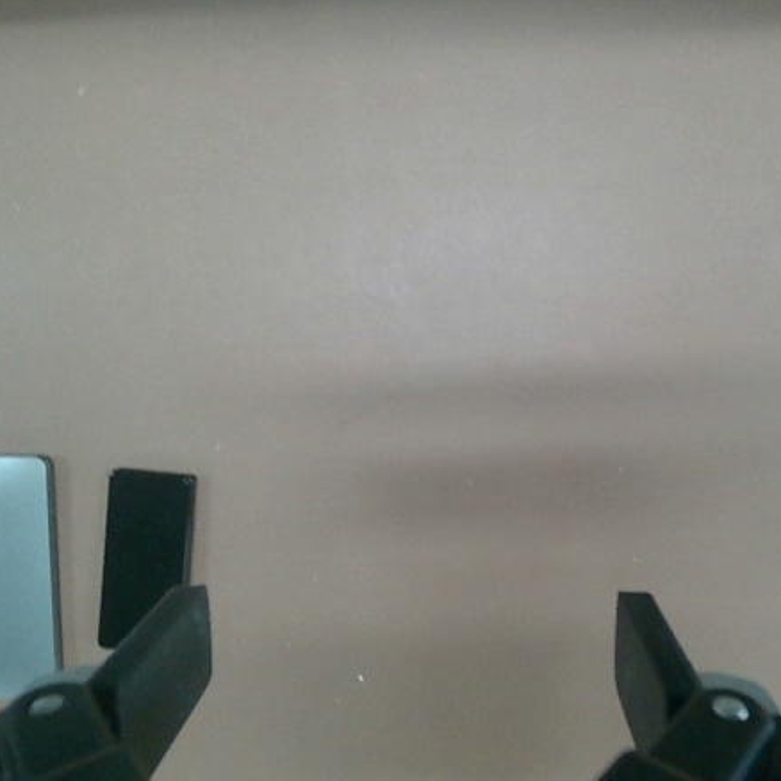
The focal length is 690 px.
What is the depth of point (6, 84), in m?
0.561
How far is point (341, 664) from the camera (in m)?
0.596
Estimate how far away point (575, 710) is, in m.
0.597
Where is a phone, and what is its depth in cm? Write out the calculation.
Location: (150, 505)
Edges: (103, 557), (189, 563)
Apparent size = √((189 - 103)² + (563 - 557)²) = 86 px
Physical size ≈ 7.4 cm
Distance = focal length · physical size / apparent size = 690 · 7.4 / 86 = 59.4 cm
